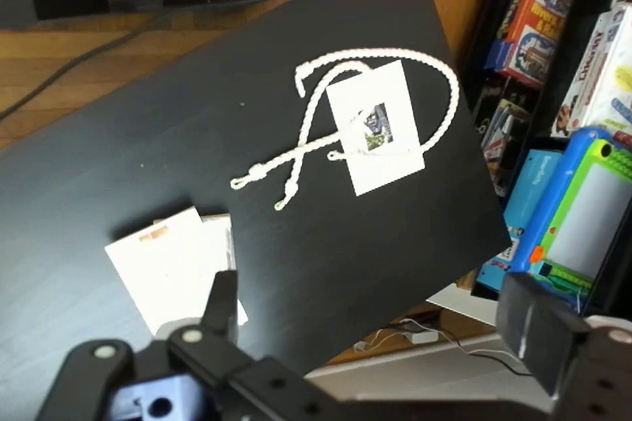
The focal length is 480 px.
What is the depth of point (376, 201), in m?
0.800
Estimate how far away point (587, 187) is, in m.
0.959
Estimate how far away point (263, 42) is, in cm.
68.6
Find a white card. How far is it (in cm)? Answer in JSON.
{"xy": [385, 139], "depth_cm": 77.6}
